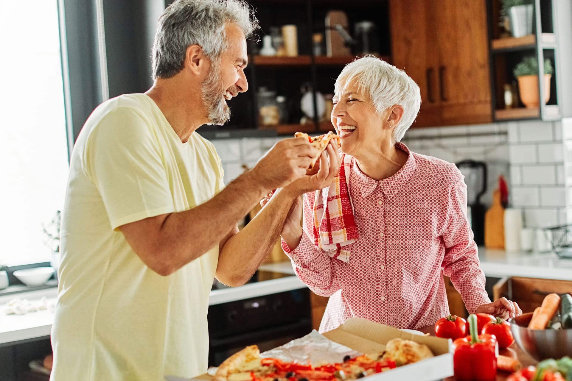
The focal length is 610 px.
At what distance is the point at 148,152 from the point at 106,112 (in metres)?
0.13

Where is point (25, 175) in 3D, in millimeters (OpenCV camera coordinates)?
(-1364, -79, 3201)

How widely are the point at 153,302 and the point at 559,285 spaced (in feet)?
7.16

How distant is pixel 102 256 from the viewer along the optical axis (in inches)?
54.6

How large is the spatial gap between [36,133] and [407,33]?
230cm

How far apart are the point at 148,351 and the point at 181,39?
76 cm

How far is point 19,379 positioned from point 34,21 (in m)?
1.82

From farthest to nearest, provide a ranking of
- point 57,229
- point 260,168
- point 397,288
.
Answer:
point 57,229, point 397,288, point 260,168

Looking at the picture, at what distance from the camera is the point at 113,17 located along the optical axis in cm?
314

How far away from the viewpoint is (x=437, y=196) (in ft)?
6.46

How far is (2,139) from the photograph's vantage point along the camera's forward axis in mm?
3129

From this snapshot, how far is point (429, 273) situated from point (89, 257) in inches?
42.1

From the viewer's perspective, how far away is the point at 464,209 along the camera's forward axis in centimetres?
202

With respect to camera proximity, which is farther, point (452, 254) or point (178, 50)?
point (452, 254)

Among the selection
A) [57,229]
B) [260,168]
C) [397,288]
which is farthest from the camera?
[57,229]

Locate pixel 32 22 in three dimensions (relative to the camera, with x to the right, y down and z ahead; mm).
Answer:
(-1325, -881, 3201)

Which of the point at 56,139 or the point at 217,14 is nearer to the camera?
the point at 217,14

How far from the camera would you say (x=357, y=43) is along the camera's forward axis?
4.04 meters

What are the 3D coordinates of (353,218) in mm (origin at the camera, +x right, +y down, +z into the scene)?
(216, 91, 1962)

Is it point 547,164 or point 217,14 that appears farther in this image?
point 547,164

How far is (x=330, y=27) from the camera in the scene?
3914 millimetres

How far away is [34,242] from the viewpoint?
3.22 meters

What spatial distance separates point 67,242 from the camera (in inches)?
55.6
